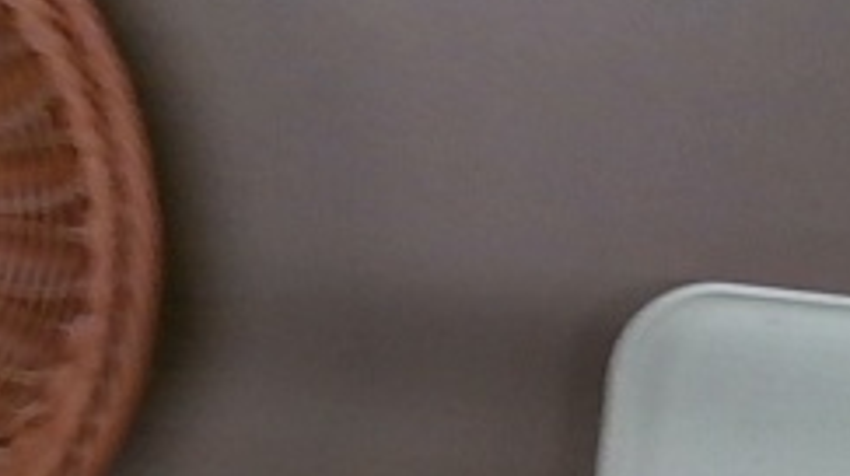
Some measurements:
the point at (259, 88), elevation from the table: 0.000 m.
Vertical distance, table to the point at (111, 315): 0.061 m.
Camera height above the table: 0.455 m.
